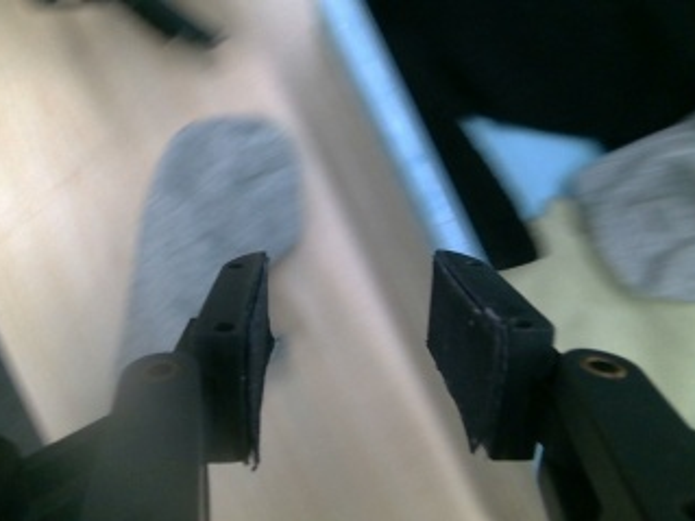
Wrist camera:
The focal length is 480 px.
Q: Is the spot at (358,500) or is the grey sock seen at (218,206) the farther one from the camera?
[A] the spot at (358,500)
[B] the grey sock seen at (218,206)
A: [A]
Q: What's the depth of the spot at (330,232) in this frame?
[A] 9cm
[B] 14cm
[C] 22cm
A: [C]
Q: In this picture, how far from the camera is the spot at (354,282)?
[A] 73cm
[B] 49cm
[C] 22cm
[D] 33cm
A: [C]
Q: Find the depth of the spot at (567,86).
[A] 10cm
[B] 15cm
[C] 21cm
A: [C]
Q: For this image, determine the depth of the spot at (262,456).
[A] 11cm
[B] 22cm
A: [B]
Q: i need the depth for the spot at (545,53)
[A] 31cm
[B] 14cm
[C] 9cm
[D] 21cm
A: [D]
Q: Give me the depth of the spot at (247,153).
[A] 20cm
[B] 36cm
[C] 11cm
[D] 6cm
A: [A]
